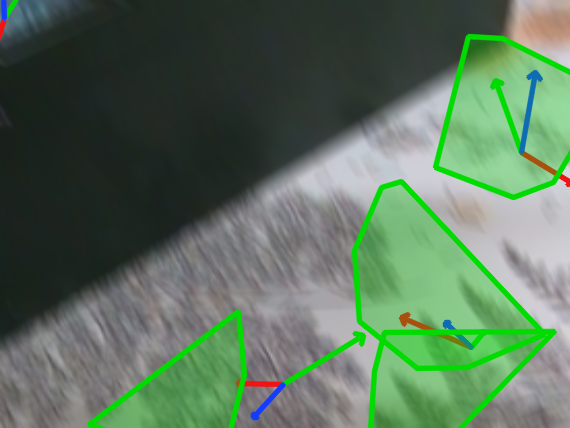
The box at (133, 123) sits 18.6cm from the camera.
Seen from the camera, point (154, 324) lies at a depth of 20.0cm.
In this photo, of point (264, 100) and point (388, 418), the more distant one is point (264, 100).
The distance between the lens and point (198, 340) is 19.5cm.
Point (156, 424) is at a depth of 17.6cm.
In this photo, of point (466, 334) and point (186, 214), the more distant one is point (186, 214).
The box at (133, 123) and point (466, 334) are 10.9cm apart.
